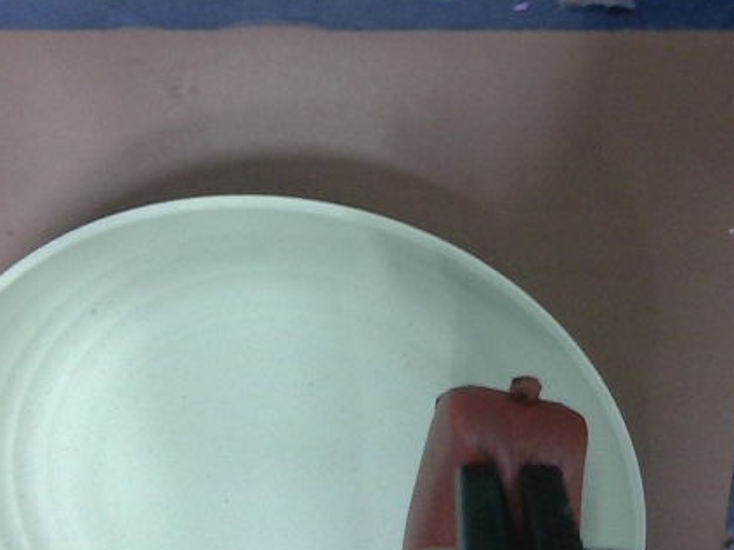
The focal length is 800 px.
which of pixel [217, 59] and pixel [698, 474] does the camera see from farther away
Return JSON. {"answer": "pixel [698, 474]"}
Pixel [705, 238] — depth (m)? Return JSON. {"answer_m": 0.207}
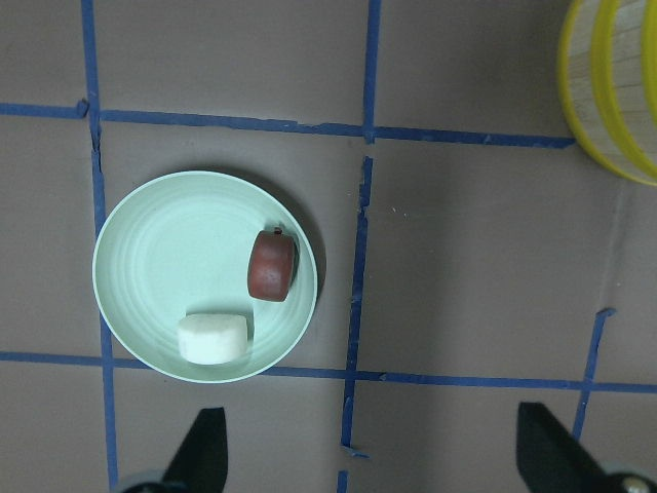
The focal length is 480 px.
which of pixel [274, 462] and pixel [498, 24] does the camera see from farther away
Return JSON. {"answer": "pixel [274, 462]"}
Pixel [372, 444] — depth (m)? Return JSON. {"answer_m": 0.497}
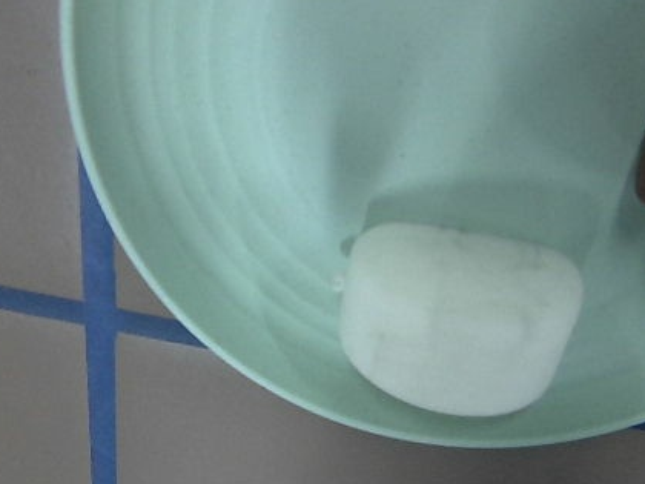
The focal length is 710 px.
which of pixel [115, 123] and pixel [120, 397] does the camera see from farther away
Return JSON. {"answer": "pixel [120, 397]"}
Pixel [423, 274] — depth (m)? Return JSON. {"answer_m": 0.175}
